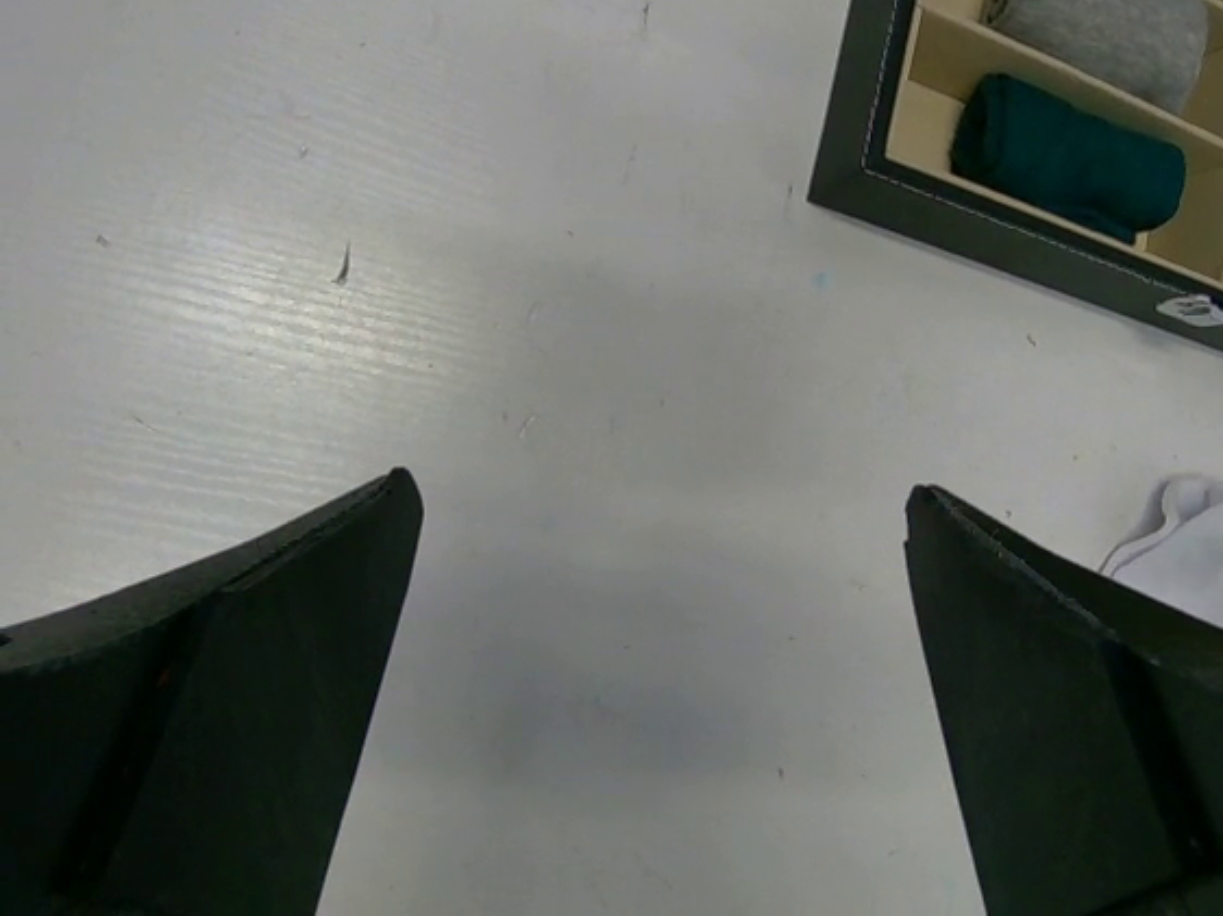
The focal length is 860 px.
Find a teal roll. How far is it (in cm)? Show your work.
Position in the image: (1110, 177)
Opposite edges: (963, 116), (1179, 204)
Apparent size = √((1179 − 963)² + (204 − 116)²) = 233 px
Real size ≈ 9.3 cm
Depth = focal length × real size ÷ apparent size = 860 × 9.3 ÷ 233 = 34.3 cm
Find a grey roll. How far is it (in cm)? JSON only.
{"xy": [1115, 25], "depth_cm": 32.3}
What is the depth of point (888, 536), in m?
0.342
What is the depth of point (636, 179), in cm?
31.2
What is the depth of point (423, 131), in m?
0.288
